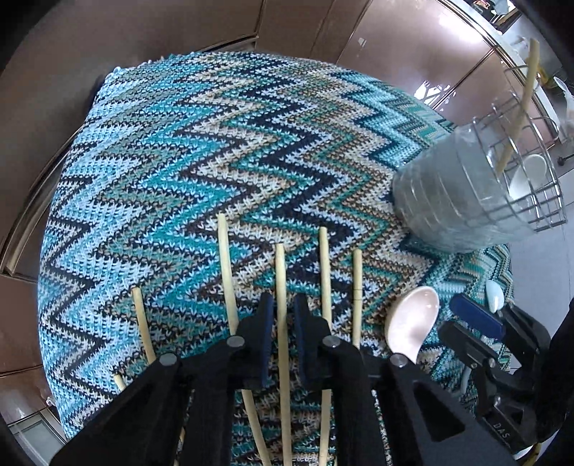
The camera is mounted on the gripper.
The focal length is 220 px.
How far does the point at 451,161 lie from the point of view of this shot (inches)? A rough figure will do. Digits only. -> 4
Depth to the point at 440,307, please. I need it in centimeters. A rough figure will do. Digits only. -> 16
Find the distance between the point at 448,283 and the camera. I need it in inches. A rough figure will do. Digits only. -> 6
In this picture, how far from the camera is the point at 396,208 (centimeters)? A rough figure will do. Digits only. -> 16
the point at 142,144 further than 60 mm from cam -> Yes
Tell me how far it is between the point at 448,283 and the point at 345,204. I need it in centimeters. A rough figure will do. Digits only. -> 13
